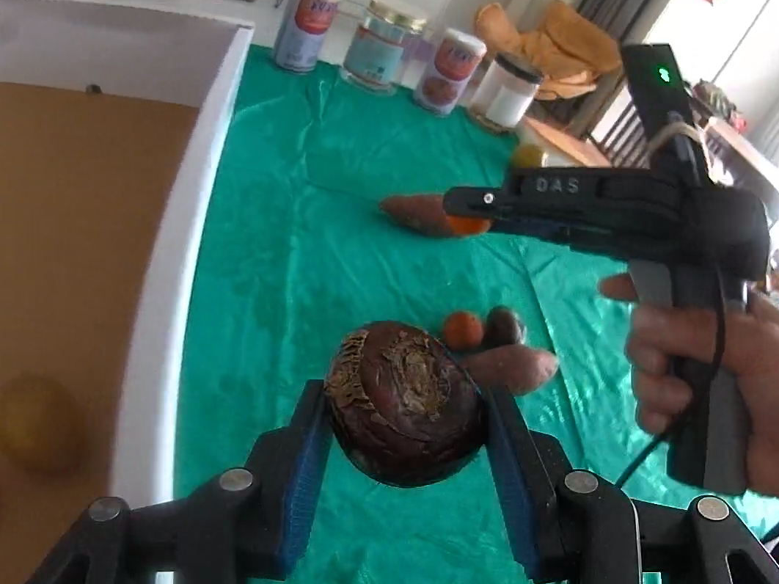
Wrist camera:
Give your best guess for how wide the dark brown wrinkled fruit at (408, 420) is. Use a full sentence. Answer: The real-world width of the dark brown wrinkled fruit at (408, 420) is close to 3.6 centimetres.
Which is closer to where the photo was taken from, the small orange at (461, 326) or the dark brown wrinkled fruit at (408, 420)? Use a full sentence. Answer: From the camera's viewpoint, the closer of the small orange at (461, 326) and the dark brown wrinkled fruit at (408, 420) is the dark brown wrinkled fruit.
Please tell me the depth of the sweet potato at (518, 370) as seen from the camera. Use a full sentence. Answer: The distance from the camera to the sweet potato at (518, 370) is 30.8 centimetres.
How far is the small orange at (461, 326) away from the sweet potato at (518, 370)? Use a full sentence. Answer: Taking depth into account, the small orange at (461, 326) and the sweet potato at (518, 370) are 5.4 centimetres apart.
